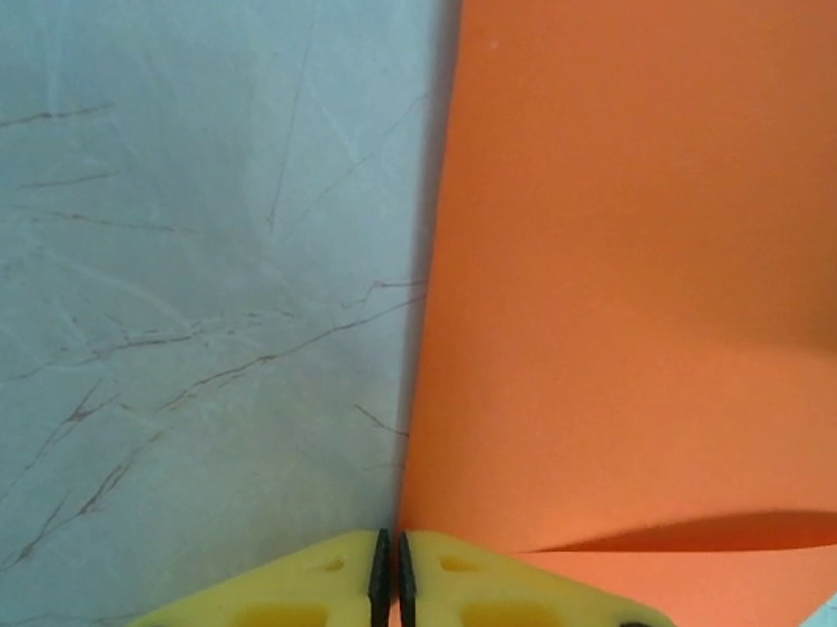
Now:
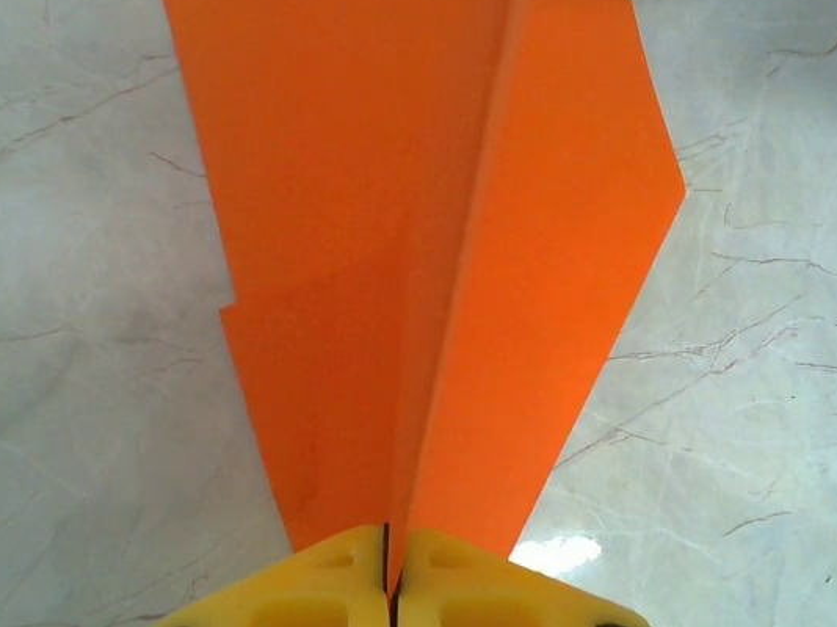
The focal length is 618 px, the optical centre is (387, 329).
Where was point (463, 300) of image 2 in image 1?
[603, 562]
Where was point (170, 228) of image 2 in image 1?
[353, 491]
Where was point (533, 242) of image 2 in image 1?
[681, 506]
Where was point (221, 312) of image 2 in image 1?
hidden
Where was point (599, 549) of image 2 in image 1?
out of view
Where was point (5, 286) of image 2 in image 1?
[155, 556]
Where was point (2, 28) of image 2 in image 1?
[211, 229]
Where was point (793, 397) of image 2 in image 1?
out of view
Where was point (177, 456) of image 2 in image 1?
out of view
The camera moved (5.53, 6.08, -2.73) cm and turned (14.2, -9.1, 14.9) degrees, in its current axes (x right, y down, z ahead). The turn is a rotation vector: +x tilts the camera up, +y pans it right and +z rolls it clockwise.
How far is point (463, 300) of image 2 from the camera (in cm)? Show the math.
Match in image 1: (603, 562)
Lens distortion: small
Without the rotation = (603, 562) rotated by (-14.2, 9.1, -14.9) degrees = (848, 692)
Parallax in y = 692 - 300 = 392 px
Pixels from centre = 692 - 329 = 363 px
Depth = (focal length * move down - pixels from centre * move ahead) / parallax = (618 * 6.08 - 363 * (-2.73)) / 392 = (3757.44 - (-990.99)) / 392 = 4748.43 / 392 = 12.1 cm
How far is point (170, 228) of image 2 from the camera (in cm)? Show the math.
Match in image 1: (353, 491)
Lens distortion: small
Without the rotation = (353, 491) rotated by (-14.2, 9.1, -14.9) degrees = (522, 661)
Parallax in y = 661 - 228 = 433 px
Pixels from centre = 661 - 329 = 332 px
Depth = (focal length * move down - pixels from centre * move ahead) / parallax = (618 * 6.08 - 332 * (-2.73)) / 433 = (3757.44 - (-906.36)) / 433 = 4663.8 / 433 = 10.8 cm
